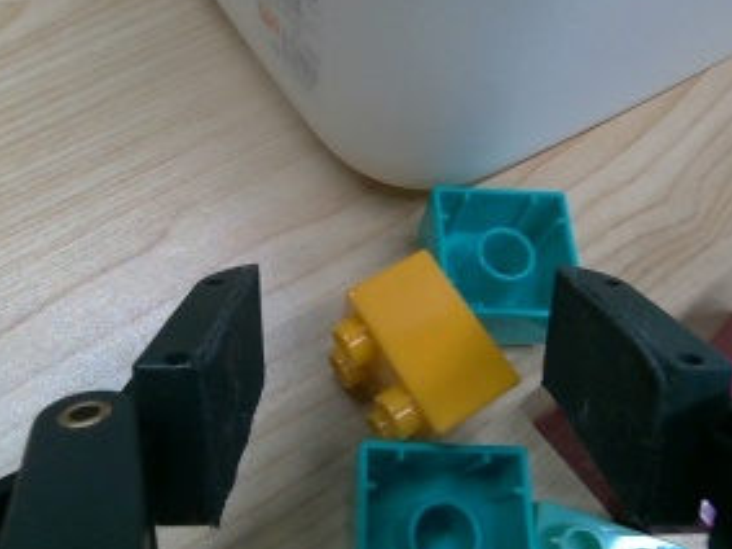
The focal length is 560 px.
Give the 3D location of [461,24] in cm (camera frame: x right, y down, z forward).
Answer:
(1.6, -4.1, 9.3)

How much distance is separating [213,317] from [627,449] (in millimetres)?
60

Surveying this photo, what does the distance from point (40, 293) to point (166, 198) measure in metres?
0.038

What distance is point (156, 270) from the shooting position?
0.137m

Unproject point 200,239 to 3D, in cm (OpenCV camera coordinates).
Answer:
(-4.2, -0.9, 14.1)

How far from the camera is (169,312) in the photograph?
133 millimetres

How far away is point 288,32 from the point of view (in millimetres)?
122

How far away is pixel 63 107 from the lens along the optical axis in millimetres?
153

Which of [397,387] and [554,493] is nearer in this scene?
[397,387]

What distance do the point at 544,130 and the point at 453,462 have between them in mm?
82

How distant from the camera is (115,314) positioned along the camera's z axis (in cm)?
13.0

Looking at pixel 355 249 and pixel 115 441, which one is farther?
pixel 355 249

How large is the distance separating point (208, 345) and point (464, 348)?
0.050 meters

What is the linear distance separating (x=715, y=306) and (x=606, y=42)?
81 mm

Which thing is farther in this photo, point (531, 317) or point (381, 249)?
point (381, 249)

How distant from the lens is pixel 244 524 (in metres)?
0.115

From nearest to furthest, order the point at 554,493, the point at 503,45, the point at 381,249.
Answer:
the point at 503,45, the point at 554,493, the point at 381,249

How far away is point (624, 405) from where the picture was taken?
0.252 feet

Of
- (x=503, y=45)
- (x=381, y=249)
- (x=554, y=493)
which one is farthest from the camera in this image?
(x=381, y=249)

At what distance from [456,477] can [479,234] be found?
0.057 metres

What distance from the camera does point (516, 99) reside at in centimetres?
11.6

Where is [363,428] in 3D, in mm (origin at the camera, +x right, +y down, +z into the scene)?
(-1, 35, 127)

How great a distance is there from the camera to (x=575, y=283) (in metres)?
0.090
